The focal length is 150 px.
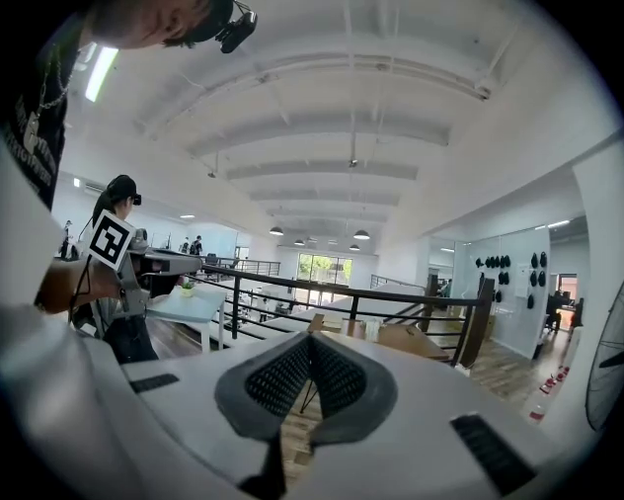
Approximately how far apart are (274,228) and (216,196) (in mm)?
2309

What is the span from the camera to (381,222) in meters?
6.003

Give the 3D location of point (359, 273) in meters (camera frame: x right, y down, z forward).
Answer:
(2.029, 0.979, 6.117)

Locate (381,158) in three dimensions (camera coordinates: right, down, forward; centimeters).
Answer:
(162.7, -216.7, 305.3)

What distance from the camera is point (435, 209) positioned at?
94.36 inches

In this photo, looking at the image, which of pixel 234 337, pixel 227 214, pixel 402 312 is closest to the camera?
pixel 234 337

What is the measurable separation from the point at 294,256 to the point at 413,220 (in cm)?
459.4

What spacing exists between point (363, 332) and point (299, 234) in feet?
19.486

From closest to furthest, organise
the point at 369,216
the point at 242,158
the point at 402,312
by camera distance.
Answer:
the point at 402,312 < the point at 242,158 < the point at 369,216

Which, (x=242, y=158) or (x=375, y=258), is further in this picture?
(x=375, y=258)

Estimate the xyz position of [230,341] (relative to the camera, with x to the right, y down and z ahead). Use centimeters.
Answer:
(-105.3, 116.5, 159.6)

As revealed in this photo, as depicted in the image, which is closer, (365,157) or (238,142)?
(238,142)

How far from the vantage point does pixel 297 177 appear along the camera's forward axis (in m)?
4.395

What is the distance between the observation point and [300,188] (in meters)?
5.110

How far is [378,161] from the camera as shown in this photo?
319.2cm

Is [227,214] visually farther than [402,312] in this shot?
Yes

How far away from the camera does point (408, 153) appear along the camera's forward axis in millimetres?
2634

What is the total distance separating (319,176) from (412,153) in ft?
8.297

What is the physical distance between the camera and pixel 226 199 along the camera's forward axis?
474.8 centimetres

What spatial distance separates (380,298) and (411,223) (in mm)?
3188

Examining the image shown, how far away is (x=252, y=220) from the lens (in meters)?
5.806

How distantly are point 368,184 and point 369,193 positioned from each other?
0.578m

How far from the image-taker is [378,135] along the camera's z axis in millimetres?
2107
